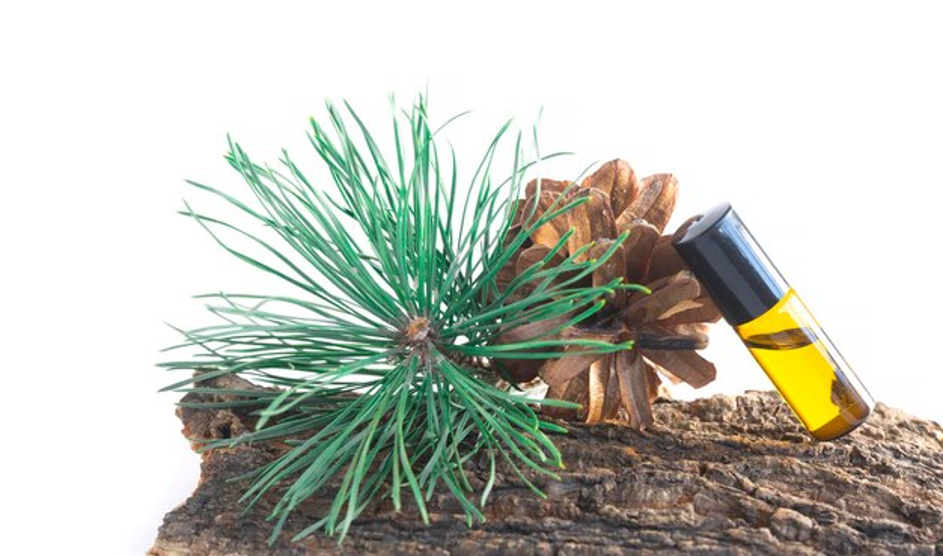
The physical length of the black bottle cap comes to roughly 3.0 cm.
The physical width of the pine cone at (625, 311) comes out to 5.5 cm.
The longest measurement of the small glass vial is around 7.0 cm.
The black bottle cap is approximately 1.8 cm in width.
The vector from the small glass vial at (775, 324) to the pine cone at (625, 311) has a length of 4.0 cm.
